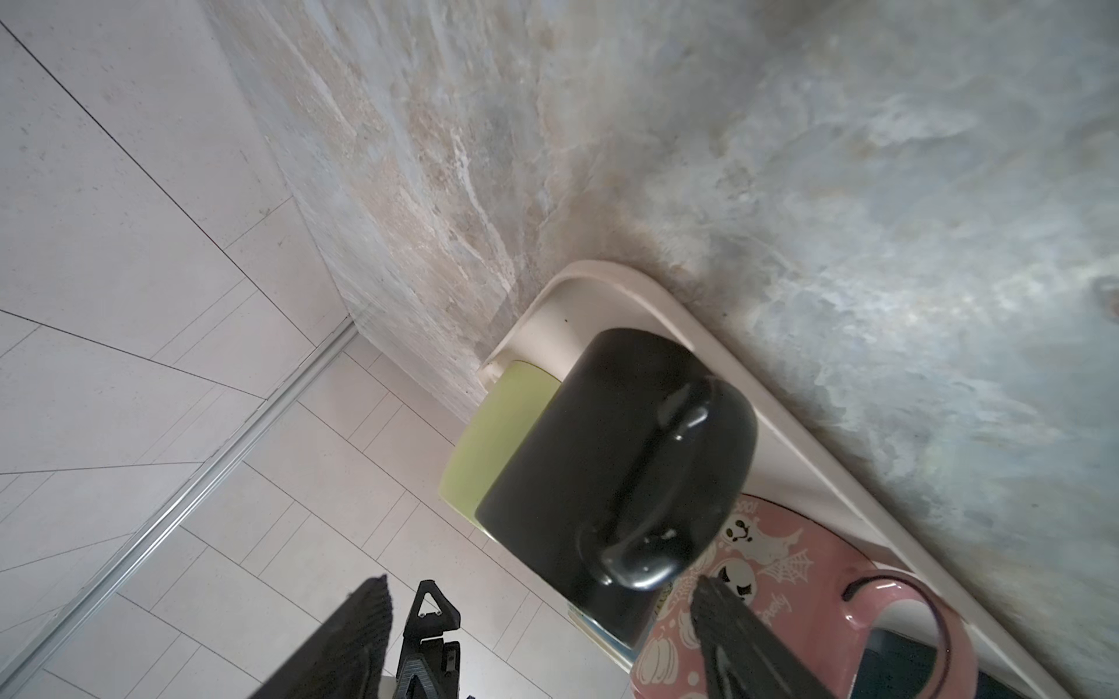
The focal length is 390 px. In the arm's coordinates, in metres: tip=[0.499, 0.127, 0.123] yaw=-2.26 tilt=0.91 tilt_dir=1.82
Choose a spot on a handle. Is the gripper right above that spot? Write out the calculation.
Handle: pixel (674, 501)
Where the gripper would land: (737, 294)
Gap right in the image ≈ 0.017 m, after correcting for the viewing angle (in raw pixels, the point is left of the landing spot)
Gap up in the image ≈ -0.014 m
Image right, in the arm's axes = (cos(yaw), sin(yaw)) = (cos(-2.26), sin(-2.26)) = (-0.636, -0.772)
Image up, in the arm's axes = (-sin(yaw), cos(yaw)) = (0.772, -0.636)
Move = gap right · image right + gap up · image up = 0.017 · (-0.636, -0.772) + (-0.014) · (0.772, -0.636) = (-0.022, -0.004) m
New position = tip + move = (0.499, 0.127) + (-0.022, -0.004) = (0.477, 0.123) m
Distance to move = √((-0.022)² + (-0.004)²) = 0.022 m
Lined up (within 0.02 m)? 0.022 ≥ 0.02, so no
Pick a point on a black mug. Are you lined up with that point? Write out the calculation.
Black mug: pixel (608, 503)
Where the gripper would land: (737, 294)
Gap right in the image ≈ 0.003 m
Gap up in the image ≈ -0.038 m
Image right, in the arm's axes = (cos(yaw), sin(yaw)) = (cos(-2.26), sin(-2.26)) = (-0.636, -0.772)
Image up, in the arm's axes = (-sin(yaw), cos(yaw)) = (0.772, -0.636)
Move = gap right · image right + gap up · image up = 0.003 · (-0.636, -0.772) + (-0.038) · (0.772, -0.636) = (-0.031, 0.022) m
New position = tip + move = (0.499, 0.127) + (-0.031, 0.022) = (0.468, 0.149) m
Distance to move = √((-0.031)² + 0.022²) = 0.038 m
Lined up (within 0.02 m)? 0.038 ≥ 0.02, so no
